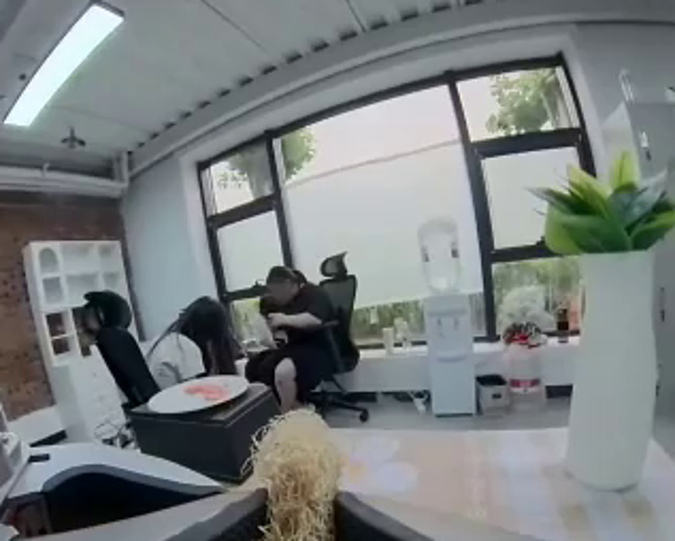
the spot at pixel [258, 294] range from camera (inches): 126.6
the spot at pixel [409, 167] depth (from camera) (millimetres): 2692
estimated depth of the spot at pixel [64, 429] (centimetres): 217.8
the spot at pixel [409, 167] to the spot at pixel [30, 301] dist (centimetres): 360.4
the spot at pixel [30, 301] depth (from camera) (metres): 2.245
